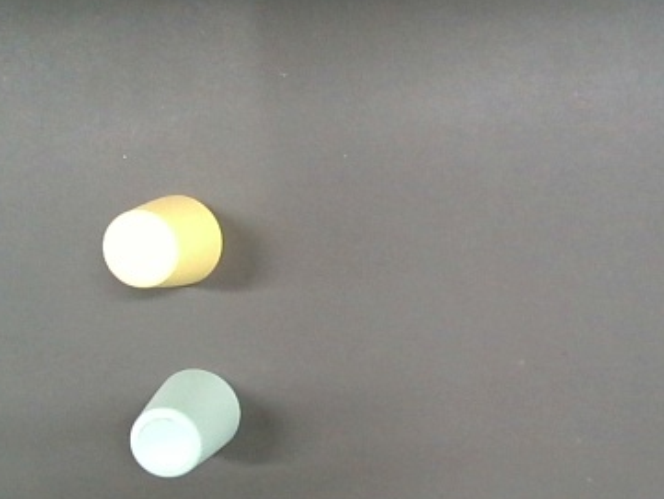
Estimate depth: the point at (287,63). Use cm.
around 58.9 cm
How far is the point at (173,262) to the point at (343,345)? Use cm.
around 16.1 cm
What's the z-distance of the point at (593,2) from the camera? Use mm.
around 559 mm
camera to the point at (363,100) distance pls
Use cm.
around 58.5 cm
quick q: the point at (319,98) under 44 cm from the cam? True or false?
false
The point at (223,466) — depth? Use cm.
around 62.8 cm
